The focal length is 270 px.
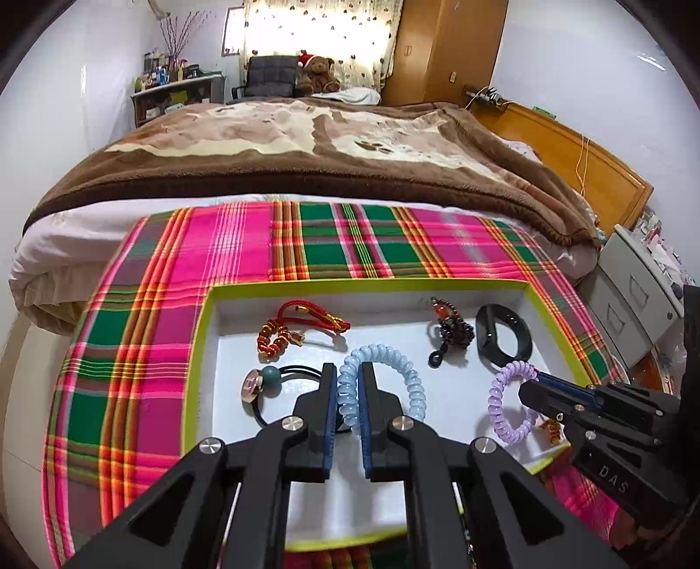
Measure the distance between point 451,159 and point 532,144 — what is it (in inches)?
32.72

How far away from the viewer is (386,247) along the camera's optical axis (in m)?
0.268

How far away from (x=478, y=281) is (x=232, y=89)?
2401 millimetres

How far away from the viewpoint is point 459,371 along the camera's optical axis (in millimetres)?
180

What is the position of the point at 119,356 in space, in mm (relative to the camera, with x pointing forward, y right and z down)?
(141, -165, 40)

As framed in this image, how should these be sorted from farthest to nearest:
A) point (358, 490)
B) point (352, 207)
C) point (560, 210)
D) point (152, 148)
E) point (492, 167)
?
point (492, 167) → point (560, 210) → point (152, 148) → point (352, 207) → point (358, 490)

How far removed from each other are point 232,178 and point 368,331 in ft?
1.141

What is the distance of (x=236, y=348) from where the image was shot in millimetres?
168

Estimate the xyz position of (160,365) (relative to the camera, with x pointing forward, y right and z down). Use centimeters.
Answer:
(14.8, -12.6, 4.3)

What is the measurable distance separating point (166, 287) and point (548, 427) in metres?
0.332

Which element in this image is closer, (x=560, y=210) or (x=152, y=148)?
(x=152, y=148)

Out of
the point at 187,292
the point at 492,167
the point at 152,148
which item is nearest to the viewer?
the point at 187,292

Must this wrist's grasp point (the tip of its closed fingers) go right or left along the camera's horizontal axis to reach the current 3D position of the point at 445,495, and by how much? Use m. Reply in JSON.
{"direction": "right", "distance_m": 0.023}

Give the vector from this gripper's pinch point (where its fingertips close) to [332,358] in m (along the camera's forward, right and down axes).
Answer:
(0.043, -0.008, 0.003)

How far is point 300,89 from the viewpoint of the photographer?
5.523 feet

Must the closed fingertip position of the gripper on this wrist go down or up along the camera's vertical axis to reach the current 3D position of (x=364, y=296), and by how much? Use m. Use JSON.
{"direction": "up", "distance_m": 0.038}

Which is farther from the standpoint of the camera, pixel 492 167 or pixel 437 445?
pixel 492 167

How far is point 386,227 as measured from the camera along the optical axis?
29.2 cm

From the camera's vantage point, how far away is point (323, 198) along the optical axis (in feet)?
1.353

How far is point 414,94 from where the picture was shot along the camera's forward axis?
149.1 centimetres

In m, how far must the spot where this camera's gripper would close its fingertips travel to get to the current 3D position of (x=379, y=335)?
0.066

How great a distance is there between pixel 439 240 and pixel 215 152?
0.563m

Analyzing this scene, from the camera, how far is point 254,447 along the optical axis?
2.57 inches

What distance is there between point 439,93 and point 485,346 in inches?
78.52

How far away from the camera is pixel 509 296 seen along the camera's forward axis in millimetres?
222

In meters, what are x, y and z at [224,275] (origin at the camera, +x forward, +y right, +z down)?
(0.212, -0.103, -0.022)

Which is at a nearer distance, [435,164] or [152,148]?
[152,148]
